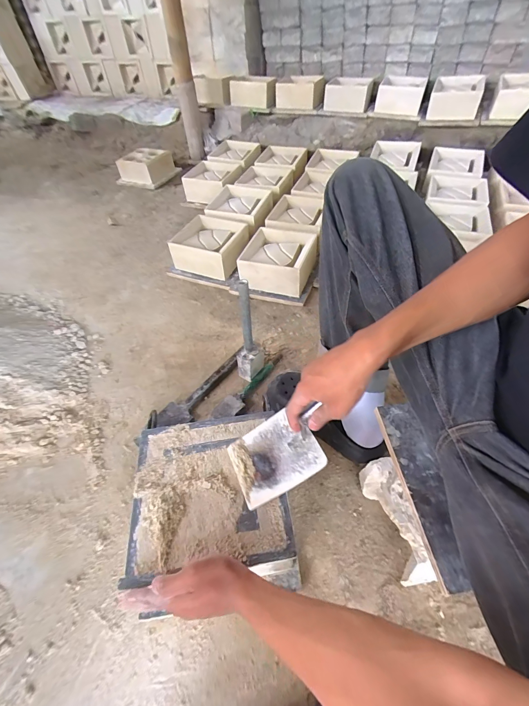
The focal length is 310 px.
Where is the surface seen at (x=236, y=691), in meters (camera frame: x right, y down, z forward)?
(-0.038, 0.470, 0.430)

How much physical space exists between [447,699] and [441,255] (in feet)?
1.434

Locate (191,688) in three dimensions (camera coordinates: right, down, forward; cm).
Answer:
(-10.3, 47.3, 43.6)

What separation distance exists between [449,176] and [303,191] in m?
0.624

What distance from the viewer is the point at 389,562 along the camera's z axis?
535 millimetres

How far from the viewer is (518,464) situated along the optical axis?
0.297 m

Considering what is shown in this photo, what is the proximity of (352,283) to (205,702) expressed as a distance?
2.098 feet

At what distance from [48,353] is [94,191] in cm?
116.3

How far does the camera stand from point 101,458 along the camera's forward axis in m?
0.669

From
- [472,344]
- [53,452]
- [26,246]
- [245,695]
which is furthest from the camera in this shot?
[26,246]

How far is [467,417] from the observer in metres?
0.345

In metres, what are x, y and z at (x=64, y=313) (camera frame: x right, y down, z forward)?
(-0.622, -0.122, 0.964)

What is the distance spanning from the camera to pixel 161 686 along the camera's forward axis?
44.1 cm

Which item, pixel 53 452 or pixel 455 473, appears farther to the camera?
pixel 53 452

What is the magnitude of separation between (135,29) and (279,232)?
160.2 centimetres

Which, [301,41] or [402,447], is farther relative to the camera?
[301,41]

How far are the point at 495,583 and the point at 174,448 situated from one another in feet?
1.431

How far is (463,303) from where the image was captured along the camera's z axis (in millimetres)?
323

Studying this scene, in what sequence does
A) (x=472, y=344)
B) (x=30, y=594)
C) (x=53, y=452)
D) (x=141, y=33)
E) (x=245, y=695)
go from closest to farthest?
1. (x=472, y=344)
2. (x=245, y=695)
3. (x=30, y=594)
4. (x=53, y=452)
5. (x=141, y=33)

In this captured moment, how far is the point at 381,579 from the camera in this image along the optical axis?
1.702ft

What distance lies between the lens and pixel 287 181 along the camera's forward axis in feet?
4.409

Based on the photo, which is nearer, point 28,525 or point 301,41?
point 28,525

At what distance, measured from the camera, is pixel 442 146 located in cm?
146.4
